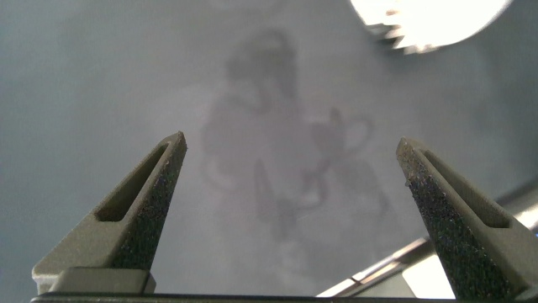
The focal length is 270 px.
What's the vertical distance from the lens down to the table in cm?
25 centimeters
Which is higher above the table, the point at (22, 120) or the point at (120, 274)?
The point at (120, 274)
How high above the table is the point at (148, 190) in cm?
17 centimeters
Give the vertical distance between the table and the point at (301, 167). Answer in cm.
0 centimeters
